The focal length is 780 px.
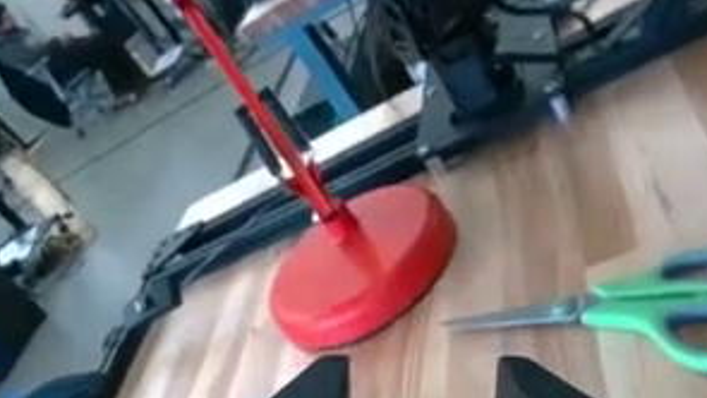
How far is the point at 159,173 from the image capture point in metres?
4.545

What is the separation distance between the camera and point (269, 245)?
0.725m

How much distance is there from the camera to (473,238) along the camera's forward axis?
1.786 feet

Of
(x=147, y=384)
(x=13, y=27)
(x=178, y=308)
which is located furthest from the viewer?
(x=13, y=27)

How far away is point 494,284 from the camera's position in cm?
48.7

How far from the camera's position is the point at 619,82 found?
602 millimetres

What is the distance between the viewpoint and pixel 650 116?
541 millimetres

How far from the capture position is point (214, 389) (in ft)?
1.892

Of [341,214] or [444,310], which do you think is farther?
[341,214]

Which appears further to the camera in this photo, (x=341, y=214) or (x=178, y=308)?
(x=178, y=308)

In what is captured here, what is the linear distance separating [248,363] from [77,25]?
545.9 cm

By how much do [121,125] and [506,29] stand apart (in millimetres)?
5349

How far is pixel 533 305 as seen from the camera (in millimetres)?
451

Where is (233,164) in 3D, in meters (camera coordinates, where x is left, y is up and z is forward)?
(0.598, 0.166, 3.914)

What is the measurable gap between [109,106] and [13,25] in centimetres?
80.7

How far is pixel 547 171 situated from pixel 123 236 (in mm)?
3715

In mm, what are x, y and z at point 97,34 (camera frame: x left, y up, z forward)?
(1815, 1150, 5610)

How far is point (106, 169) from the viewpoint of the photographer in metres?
5.228

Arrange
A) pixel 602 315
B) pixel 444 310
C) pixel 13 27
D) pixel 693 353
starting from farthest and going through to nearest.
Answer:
pixel 13 27
pixel 444 310
pixel 602 315
pixel 693 353

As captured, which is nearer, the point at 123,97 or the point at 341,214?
the point at 341,214

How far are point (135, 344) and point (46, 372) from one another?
270.8 centimetres

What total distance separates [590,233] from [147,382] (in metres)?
0.389

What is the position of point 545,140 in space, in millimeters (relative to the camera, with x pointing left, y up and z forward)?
(-146, 44, 595)
